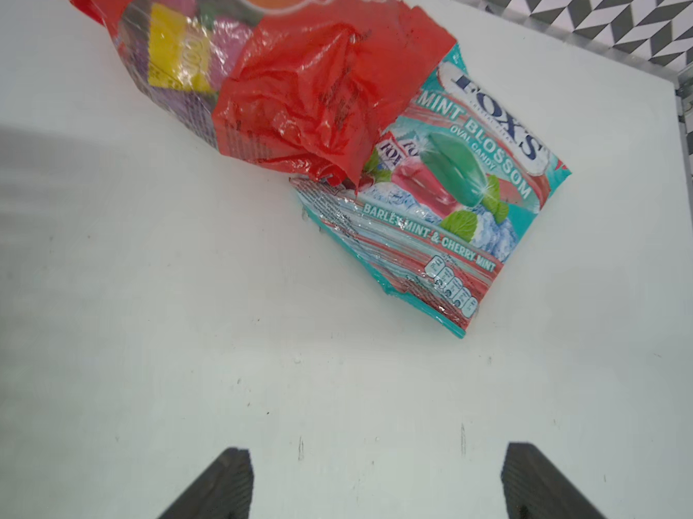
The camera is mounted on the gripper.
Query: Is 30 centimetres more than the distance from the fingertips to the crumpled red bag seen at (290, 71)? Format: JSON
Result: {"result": true}
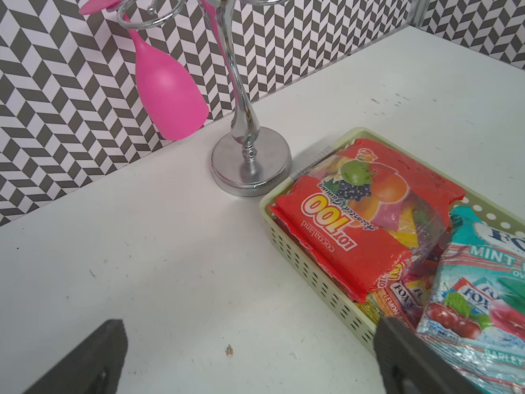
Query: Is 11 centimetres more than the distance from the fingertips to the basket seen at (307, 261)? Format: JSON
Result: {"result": false}
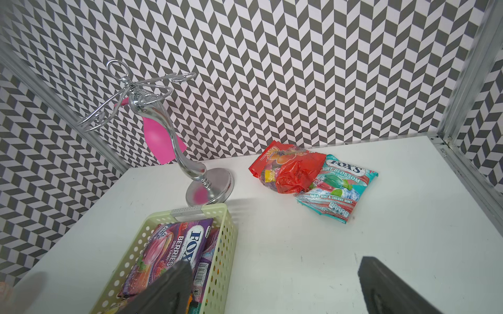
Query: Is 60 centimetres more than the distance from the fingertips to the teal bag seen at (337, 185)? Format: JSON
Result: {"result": true}
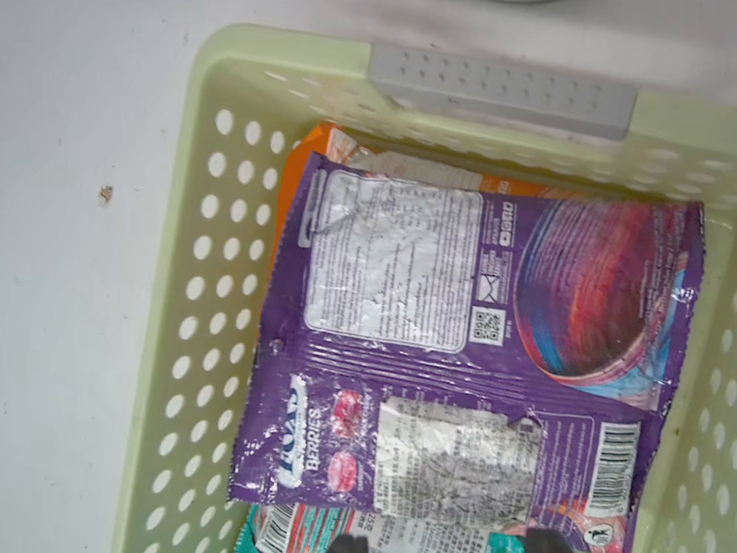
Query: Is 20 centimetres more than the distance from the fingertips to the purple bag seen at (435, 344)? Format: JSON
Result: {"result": true}
